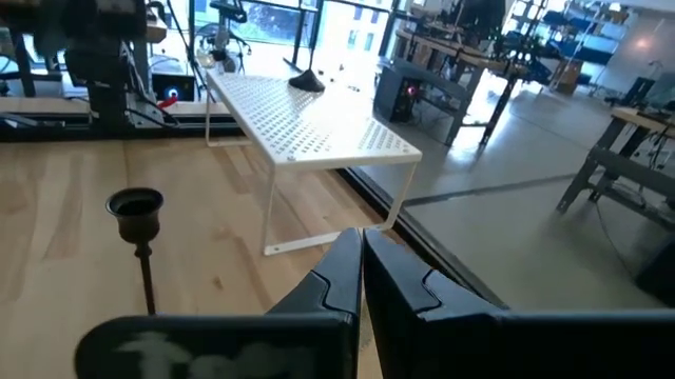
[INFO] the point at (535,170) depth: 3.31 metres.
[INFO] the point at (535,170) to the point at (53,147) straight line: 3.66 metres.
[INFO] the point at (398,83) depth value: 3.50 metres.
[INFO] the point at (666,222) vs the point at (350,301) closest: The point at (350,301).
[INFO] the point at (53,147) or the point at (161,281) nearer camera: The point at (161,281).
